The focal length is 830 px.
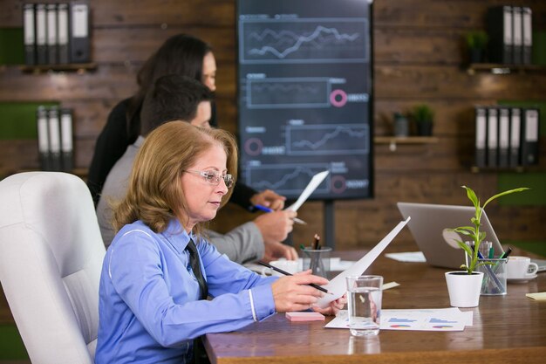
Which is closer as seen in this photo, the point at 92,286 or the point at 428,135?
the point at 92,286

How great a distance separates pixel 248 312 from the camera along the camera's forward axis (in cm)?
157

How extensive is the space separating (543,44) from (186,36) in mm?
2723

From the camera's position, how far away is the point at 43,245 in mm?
1766

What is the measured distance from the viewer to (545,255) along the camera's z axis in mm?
5195

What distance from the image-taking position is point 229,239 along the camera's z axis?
2566 millimetres

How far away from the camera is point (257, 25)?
4.43m

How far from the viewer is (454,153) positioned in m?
5.06

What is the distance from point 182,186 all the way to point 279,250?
3.15 ft

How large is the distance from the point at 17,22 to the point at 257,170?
64.4 inches

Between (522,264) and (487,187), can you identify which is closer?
(522,264)

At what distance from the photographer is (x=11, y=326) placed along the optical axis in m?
4.68

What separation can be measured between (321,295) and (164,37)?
11.1ft

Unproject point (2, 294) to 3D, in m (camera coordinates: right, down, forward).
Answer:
(-1.53, 0.64, 4.67)

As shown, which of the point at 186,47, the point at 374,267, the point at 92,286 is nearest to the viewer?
the point at 92,286

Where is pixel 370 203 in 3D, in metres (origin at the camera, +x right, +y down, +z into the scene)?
(0.59, 0.13, 5.02)

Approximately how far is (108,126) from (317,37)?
1.59m

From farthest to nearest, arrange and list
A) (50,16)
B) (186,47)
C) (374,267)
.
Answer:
(50,16), (186,47), (374,267)

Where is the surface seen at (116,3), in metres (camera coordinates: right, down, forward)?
(-0.90, -1.02, 4.75)

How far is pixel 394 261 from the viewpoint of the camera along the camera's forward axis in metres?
2.75

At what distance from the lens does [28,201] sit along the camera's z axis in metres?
1.77

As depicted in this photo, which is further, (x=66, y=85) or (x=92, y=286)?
(x=66, y=85)

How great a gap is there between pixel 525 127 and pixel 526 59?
16.1 inches
